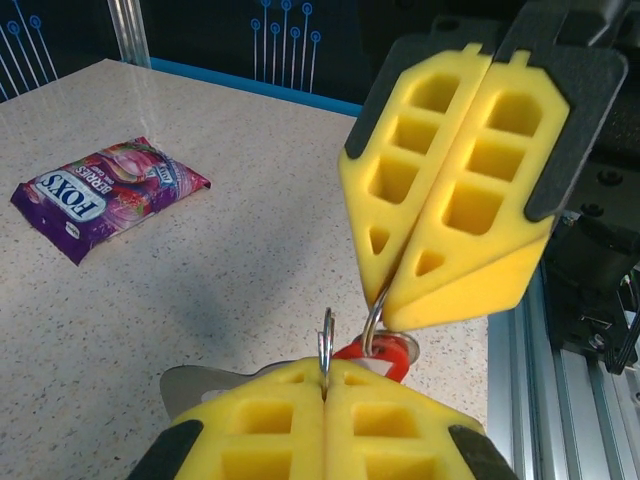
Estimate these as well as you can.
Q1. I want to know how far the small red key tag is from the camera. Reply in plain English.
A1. That's 4.0 in.

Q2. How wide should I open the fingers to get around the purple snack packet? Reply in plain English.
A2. Around 5.9 in across.

